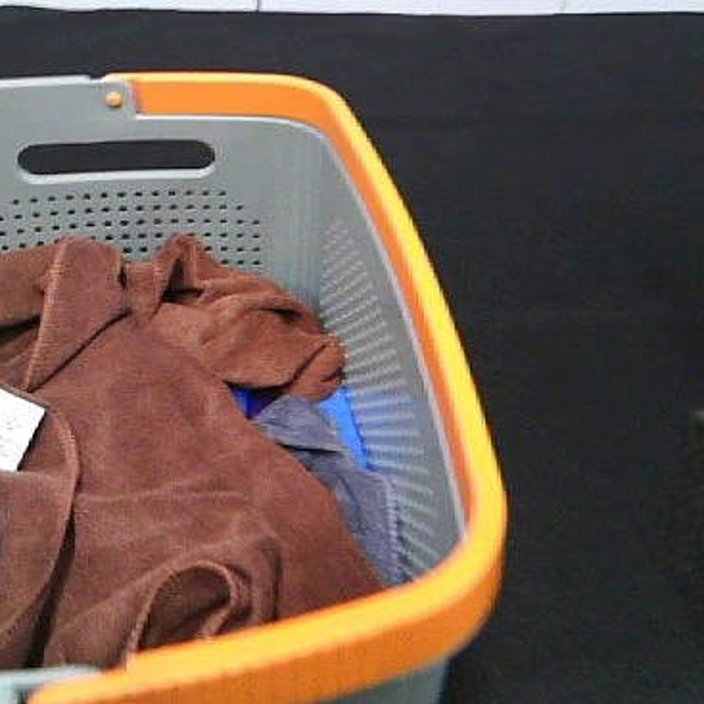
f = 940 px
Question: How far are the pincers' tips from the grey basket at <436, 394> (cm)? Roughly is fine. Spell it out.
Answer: twenty-four centimetres

